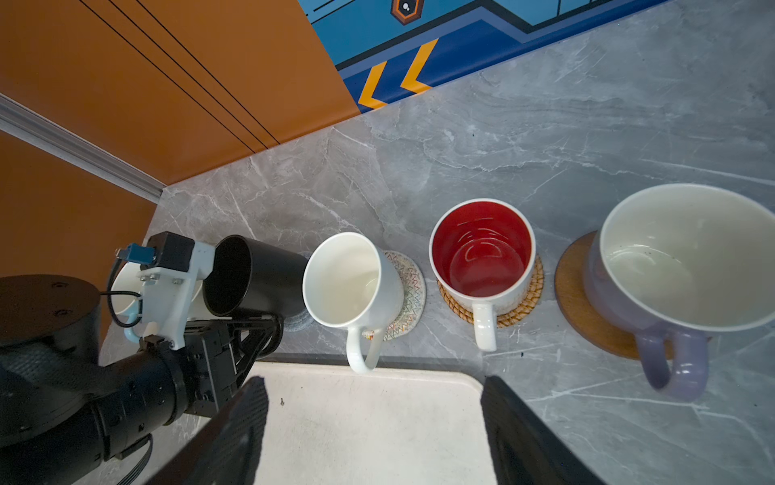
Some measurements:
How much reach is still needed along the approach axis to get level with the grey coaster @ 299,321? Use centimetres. 22.2 centimetres.
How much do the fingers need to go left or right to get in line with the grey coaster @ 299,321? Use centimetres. Left 10.4 centimetres.
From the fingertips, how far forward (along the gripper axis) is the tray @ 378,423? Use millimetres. 110 millimetres.
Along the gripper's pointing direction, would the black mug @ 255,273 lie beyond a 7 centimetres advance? Yes.
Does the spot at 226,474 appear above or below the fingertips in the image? Below.
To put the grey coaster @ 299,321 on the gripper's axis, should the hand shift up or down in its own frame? Down.
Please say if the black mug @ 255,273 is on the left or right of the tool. Left.
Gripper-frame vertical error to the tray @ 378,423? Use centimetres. Down 20.7 centimetres.
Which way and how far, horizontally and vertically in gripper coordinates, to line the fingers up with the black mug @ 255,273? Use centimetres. Left 12.4 centimetres and down 7.3 centimetres.
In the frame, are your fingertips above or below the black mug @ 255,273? Below.
